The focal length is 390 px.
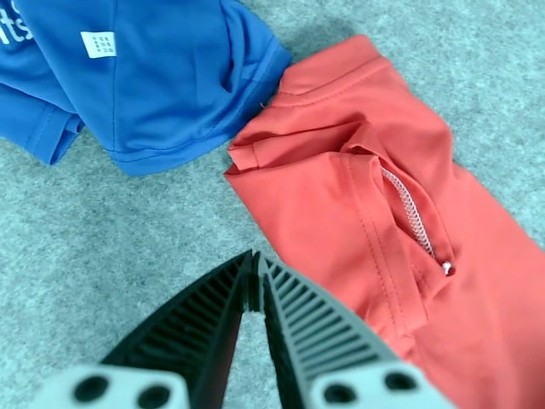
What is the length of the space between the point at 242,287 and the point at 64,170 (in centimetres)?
14.7

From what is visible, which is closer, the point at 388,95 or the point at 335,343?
the point at 335,343

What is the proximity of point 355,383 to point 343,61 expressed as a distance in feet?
0.582

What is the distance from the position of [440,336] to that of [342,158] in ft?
0.396

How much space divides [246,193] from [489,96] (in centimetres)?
15.9

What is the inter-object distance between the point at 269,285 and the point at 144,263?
129 mm

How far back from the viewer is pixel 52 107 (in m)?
0.203

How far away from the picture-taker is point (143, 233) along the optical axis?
21.7 cm

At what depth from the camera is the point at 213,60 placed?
207 millimetres

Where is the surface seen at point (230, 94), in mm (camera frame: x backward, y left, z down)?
(-208, 19, -58)

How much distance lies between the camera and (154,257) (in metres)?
0.218

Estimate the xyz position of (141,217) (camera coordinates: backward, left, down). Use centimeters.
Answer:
(-21.7, 7.0, 0.9)

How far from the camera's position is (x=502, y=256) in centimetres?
23.0

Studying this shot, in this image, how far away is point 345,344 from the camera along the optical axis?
8.7 centimetres

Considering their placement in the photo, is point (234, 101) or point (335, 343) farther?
point (234, 101)

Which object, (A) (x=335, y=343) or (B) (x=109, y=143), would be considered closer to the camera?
(A) (x=335, y=343)

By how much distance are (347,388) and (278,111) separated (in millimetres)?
157

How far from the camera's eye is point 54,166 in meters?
0.212

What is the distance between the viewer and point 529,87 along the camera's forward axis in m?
0.237

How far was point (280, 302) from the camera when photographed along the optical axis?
102mm

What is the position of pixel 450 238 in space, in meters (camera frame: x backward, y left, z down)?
(-0.221, -0.104, 0.021)
